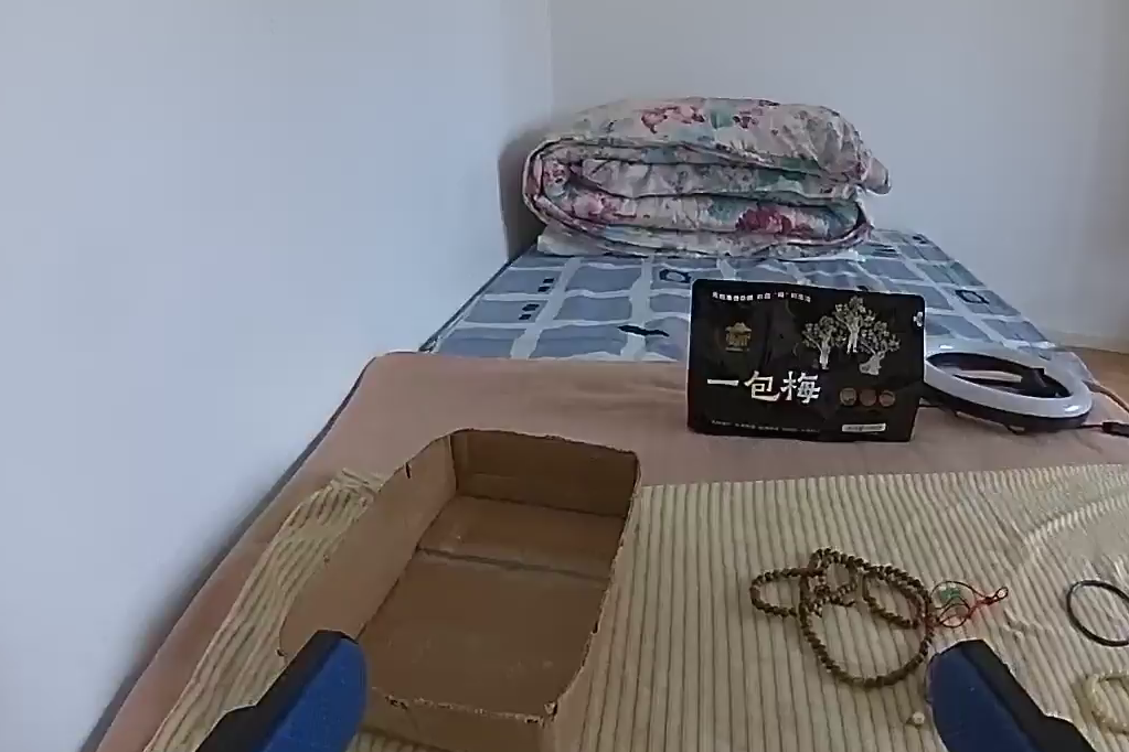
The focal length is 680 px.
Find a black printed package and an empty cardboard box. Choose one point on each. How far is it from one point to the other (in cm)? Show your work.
Black printed package: pixel (808, 360), depth ≈ 64.8 cm
Empty cardboard box: pixel (488, 602), depth ≈ 45.0 cm
Difference across the image ≈ 32.9 cm
Depth difference = 64.8 - 45.0 = 19.8 cm
Distance = √(difference across the image² + depth difference²) = √(32.9² + 19.8²) = 38.4 cm
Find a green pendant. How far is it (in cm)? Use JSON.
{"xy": [968, 604], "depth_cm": 44.4}
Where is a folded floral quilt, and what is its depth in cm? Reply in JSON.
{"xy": [698, 178], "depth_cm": 130.2}
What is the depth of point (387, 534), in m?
0.46
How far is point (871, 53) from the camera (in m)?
1.53
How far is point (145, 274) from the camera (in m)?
0.39
